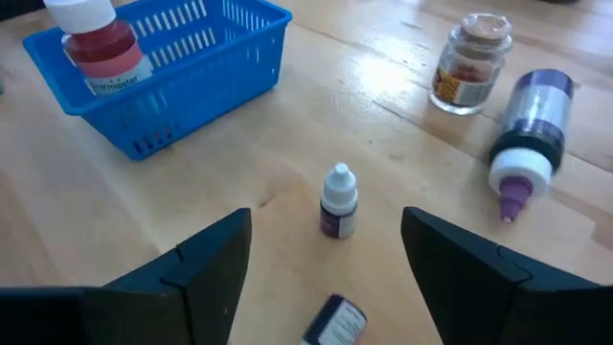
Left or right of the claw is the small jar?
It's right for the small jar.

Which way should you move, and how far in each direction, so you point directly at the blue basket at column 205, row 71 (mm)?
You'd go 73 millimetres left and 46 millimetres up.

Compute the lateral displacement of the red bottle at column 96, row 43 from the center of the fingertips. In mm, please.
Looks like 118 millimetres left.

Move the jaws to point at the purple-tipped bottle at column 528, row 134: how far each way (mm)?
Jog 111 millimetres right and 16 millimetres up.

Please report the distance between the fingertips and the tiny white-capped bottle at column 337, row 200. In mm, please.
38 millimetres in a straight line.

